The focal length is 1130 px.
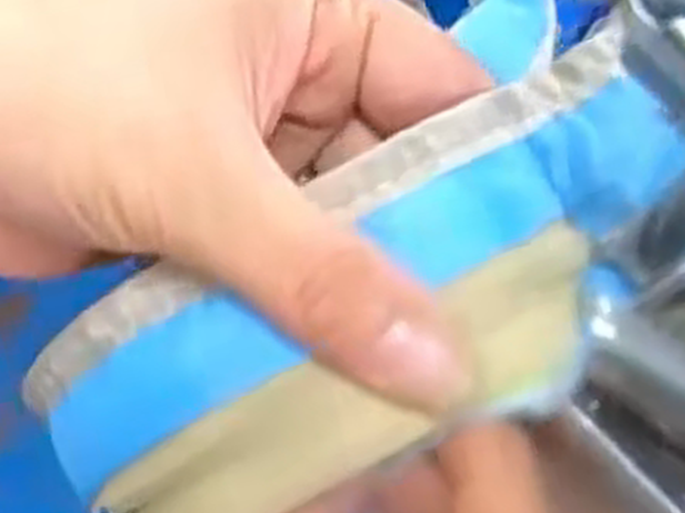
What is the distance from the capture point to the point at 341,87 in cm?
23.3

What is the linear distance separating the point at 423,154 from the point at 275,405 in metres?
0.056

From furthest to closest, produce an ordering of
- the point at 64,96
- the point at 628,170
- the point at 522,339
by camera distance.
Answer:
1. the point at 628,170
2. the point at 522,339
3. the point at 64,96

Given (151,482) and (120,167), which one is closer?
(120,167)

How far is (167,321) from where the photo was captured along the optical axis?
0.725 feet

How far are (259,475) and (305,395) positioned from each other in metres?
0.018

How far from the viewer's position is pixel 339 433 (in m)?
0.216

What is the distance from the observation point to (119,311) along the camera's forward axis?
22.7 centimetres

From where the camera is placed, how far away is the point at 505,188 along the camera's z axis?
223 mm

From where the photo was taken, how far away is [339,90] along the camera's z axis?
234 mm

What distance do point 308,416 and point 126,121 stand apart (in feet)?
0.218

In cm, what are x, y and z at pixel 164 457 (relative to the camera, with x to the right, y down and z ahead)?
(-3.5, 4.0, 22.3)

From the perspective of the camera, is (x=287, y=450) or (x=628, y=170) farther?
(x=628, y=170)

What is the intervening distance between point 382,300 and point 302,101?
2.05 inches

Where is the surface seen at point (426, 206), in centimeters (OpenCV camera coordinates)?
(1.6, -1.0, 21.9)

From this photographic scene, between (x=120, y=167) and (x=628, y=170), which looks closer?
(x=120, y=167)

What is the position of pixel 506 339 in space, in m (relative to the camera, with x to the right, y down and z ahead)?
(0.030, 0.015, 0.214)

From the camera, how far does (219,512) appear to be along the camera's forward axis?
0.218 metres

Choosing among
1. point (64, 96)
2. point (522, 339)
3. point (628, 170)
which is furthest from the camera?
point (628, 170)

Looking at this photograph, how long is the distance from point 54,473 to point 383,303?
290 millimetres

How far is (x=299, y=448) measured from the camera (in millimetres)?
216

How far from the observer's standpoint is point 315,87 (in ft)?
0.763
